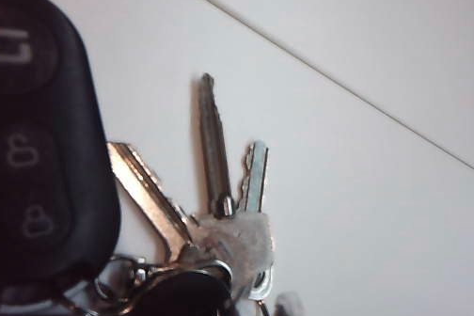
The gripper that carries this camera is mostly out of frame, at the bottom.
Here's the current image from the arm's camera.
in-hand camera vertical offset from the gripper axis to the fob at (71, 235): 0.02 metres up.
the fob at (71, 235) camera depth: 0.09 metres.
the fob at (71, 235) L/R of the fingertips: Left.
